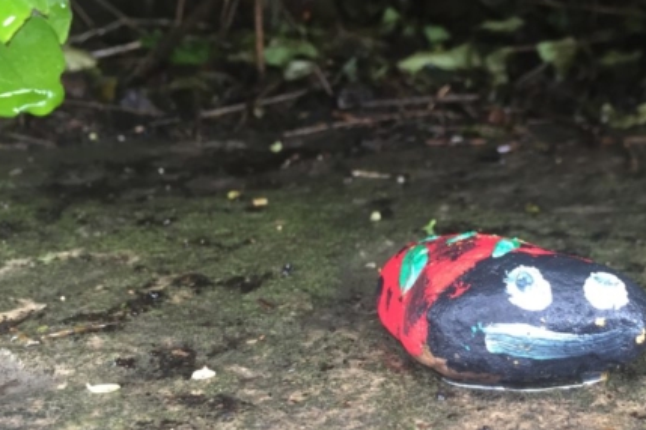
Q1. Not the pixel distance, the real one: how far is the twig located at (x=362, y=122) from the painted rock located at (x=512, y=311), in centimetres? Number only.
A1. 28.0

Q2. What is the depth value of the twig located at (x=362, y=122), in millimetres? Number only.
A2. 659

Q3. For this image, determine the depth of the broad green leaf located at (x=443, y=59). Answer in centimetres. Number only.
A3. 72.2

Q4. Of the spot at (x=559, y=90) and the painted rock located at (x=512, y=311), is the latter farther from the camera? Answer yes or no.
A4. No.

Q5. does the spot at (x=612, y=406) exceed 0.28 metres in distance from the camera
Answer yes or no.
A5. Yes.

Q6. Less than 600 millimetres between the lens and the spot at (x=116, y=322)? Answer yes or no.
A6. Yes.

